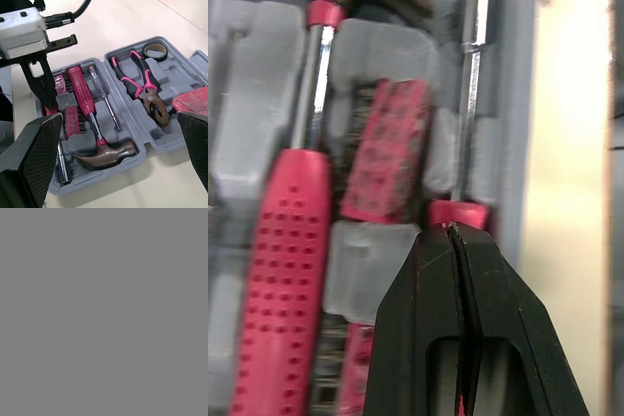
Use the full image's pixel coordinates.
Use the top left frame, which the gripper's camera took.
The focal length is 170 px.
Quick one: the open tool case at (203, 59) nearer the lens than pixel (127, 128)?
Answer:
no
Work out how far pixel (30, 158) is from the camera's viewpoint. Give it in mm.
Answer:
about 61 mm
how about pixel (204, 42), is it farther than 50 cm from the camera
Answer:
no
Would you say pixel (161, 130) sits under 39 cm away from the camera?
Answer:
yes
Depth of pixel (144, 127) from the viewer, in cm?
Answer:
about 21.4 cm
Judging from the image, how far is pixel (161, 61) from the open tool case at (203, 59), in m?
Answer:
about 0.064 m
